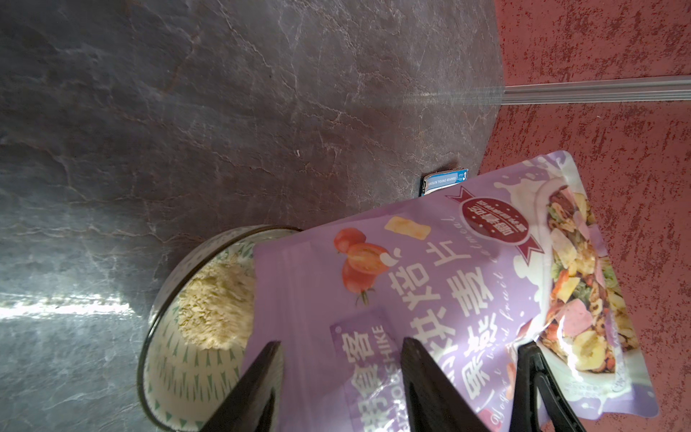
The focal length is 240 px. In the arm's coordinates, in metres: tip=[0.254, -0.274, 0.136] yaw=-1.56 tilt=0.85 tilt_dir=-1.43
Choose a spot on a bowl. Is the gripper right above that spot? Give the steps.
Bowl: at (188, 377)
Spot straight below the gripper: (342, 352)
Gap right in the picture ≈ -0.039 m
Gap up in the picture ≈ -0.049 m
Picture right, in the arm's axes = (cos(yaw), sin(yaw)) = (cos(-1.56), sin(-1.56)) = (0.011, -1.000)
Picture up, in the arm's axes = (-sin(yaw), cos(yaw)) = (1.000, 0.011)
Move = gap right × picture right + gap up × picture up = -0.039 × (0.011, -1.000) + (-0.049) × (1.000, 0.011) = (-0.049, 0.038) m
New position = tip + move = (0.254, -0.274) + (-0.049, 0.038) = (0.205, -0.236) m
Distance to move = √((-0.049)² + 0.038²) = 0.062 m
Lined up (within 0.02 m)? 0.062 ≥ 0.02, so no
